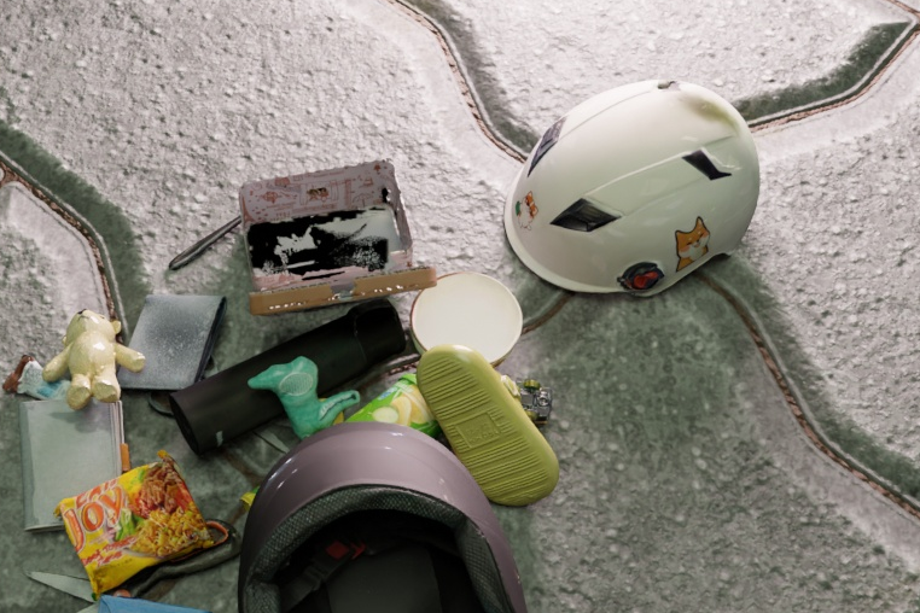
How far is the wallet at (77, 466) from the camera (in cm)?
110.3
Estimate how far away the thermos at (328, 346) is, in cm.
111.0
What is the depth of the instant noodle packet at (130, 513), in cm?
104.9
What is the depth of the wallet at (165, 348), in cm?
115.9
